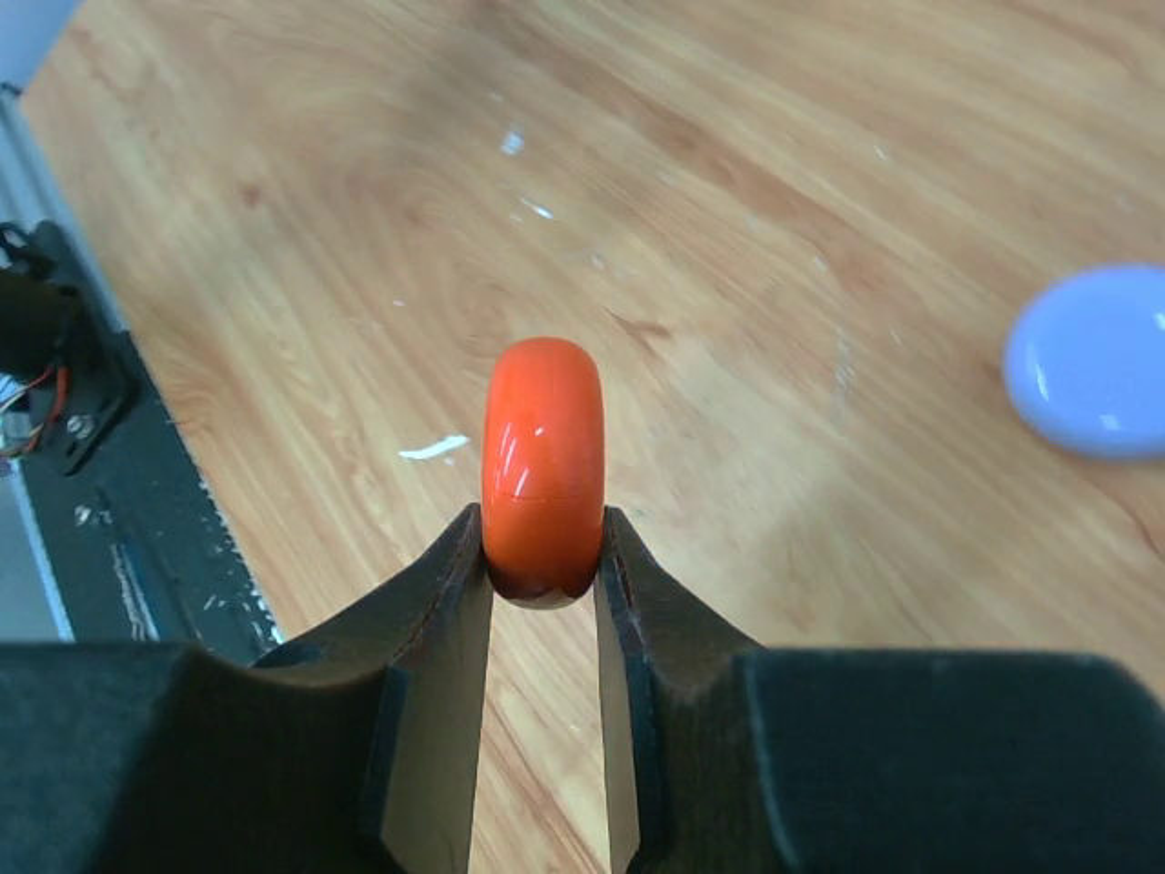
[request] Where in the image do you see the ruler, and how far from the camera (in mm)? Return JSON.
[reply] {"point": null, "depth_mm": null}
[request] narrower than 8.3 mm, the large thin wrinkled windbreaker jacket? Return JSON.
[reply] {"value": null}
